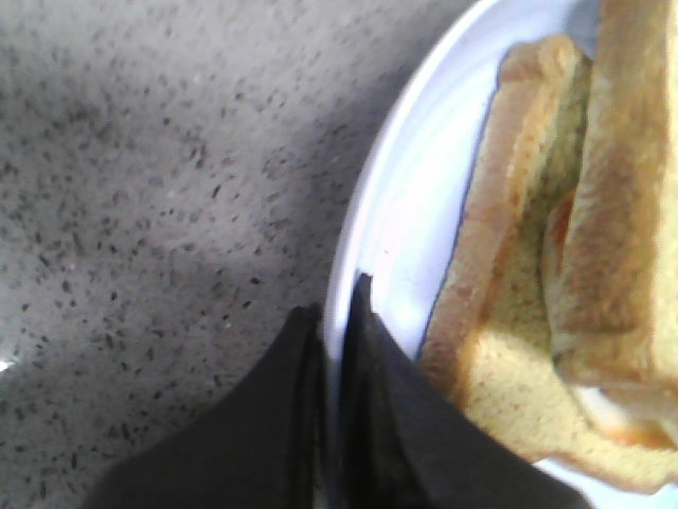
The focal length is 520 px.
Q1. I want to know how far point (534, 95) is from point (429, 152). In inches, please.
A1. 1.3 inches

Q2. closer to camera: point (470, 39) or point (431, 37)?
A2. Point (470, 39)

Q3. Range to point (421, 153)? In inches, please.
A3. 5.9 inches

